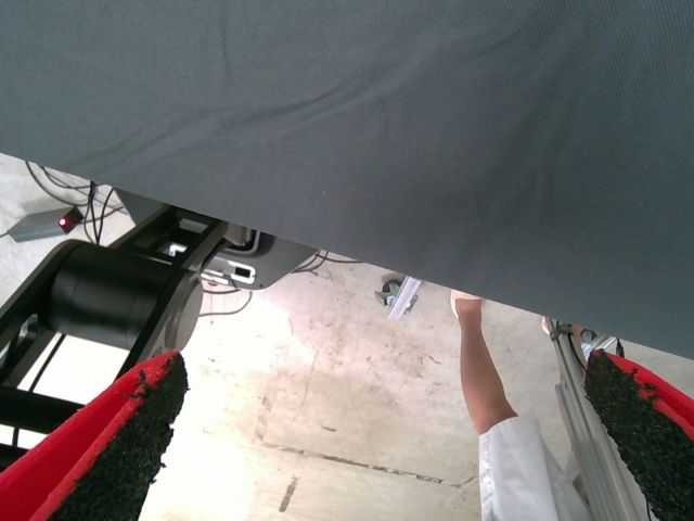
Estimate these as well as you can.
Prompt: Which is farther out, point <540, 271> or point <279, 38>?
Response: It would be point <540, 271>.

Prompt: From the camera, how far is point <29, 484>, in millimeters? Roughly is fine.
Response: Somewhere near 60 millimetres.

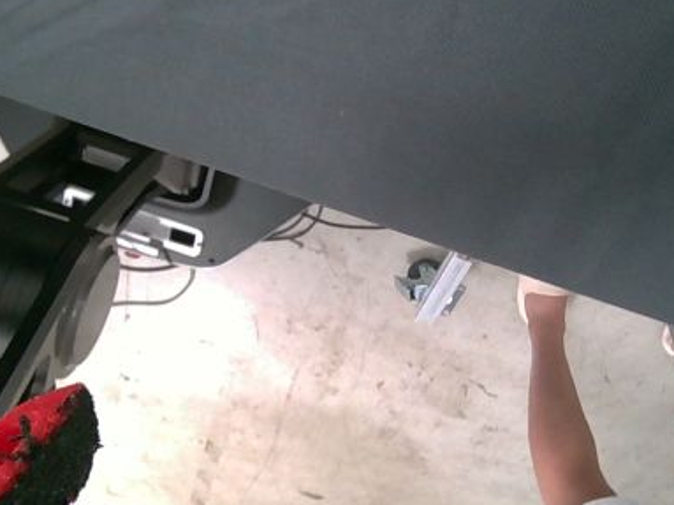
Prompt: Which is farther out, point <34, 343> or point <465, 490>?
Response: It would be point <465, 490>.

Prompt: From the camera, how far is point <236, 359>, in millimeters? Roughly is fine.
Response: Somewhere near 1721 millimetres.

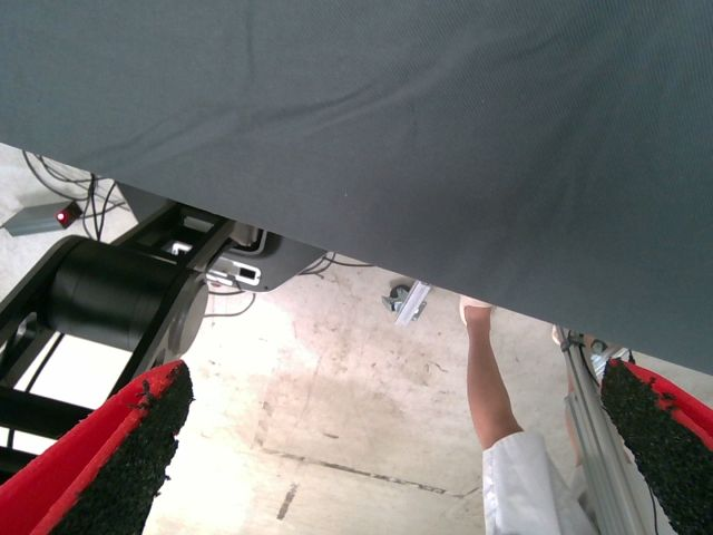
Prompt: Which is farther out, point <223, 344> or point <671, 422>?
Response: It would be point <223, 344>.

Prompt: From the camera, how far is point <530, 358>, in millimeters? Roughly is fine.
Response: Somewhere near 1699 millimetres.

